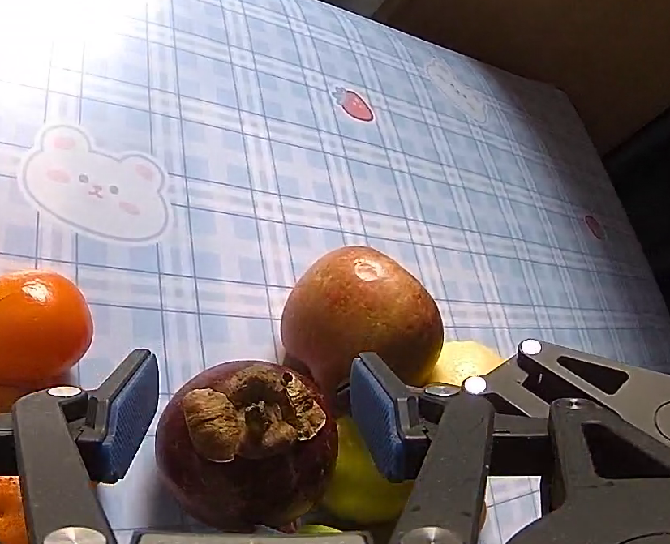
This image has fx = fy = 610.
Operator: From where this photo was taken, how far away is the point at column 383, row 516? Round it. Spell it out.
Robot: twenty-one centimetres
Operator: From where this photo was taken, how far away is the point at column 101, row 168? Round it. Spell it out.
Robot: twenty-four centimetres
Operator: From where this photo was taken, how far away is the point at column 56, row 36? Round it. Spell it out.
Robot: twenty-five centimetres
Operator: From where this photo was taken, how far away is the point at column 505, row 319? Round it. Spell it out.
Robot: thirty-six centimetres
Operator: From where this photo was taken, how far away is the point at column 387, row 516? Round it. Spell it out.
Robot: twenty-one centimetres
